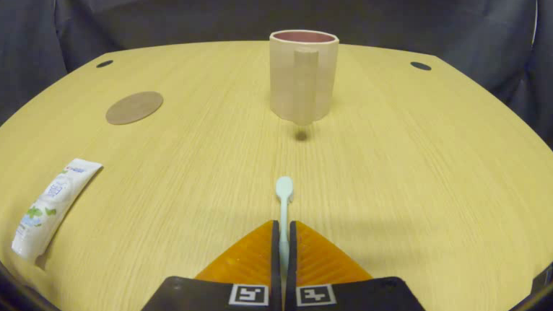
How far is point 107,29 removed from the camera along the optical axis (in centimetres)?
50.7

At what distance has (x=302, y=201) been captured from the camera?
0.18 metres

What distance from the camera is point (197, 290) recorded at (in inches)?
2.84

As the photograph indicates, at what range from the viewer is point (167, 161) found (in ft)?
0.70

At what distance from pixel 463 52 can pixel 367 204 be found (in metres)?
0.71

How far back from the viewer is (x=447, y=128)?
25.3 centimetres

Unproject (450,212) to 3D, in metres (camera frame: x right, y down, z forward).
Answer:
(0.154, 0.065, 0.159)

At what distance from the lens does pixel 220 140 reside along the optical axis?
9.42 inches

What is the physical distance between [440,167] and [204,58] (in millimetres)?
491

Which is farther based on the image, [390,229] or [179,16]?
[179,16]

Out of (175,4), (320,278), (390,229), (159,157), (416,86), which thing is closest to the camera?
(320,278)

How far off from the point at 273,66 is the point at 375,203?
18.8cm

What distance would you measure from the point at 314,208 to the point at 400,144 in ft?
0.44

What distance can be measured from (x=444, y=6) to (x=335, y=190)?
2.199 ft

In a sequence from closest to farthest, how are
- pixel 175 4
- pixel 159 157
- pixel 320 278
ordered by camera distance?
pixel 320 278
pixel 159 157
pixel 175 4

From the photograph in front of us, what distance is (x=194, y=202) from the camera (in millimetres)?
179

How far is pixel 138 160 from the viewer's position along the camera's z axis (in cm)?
21.2

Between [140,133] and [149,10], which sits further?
[149,10]

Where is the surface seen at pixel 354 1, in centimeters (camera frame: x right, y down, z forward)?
(20.2, -44.4, 44.3)

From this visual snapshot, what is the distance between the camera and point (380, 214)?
0.17m

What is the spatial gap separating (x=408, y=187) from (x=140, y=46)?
80.1 centimetres

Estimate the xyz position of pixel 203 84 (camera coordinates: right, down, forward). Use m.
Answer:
(-0.121, -0.127, 0.345)

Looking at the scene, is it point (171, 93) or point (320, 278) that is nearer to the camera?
point (320, 278)
